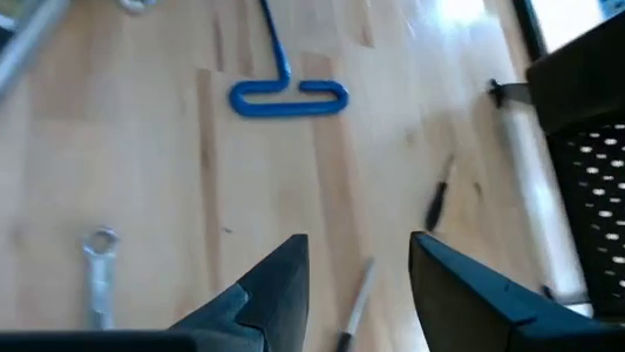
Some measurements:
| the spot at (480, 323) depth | 6.5 centimeters. |
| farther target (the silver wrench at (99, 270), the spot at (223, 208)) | The spot at (223, 208). |
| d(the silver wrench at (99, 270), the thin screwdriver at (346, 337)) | 16.0 centimeters. |
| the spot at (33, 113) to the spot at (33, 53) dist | 3.5 centimeters. |
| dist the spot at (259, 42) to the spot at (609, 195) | 40.2 centimeters. |
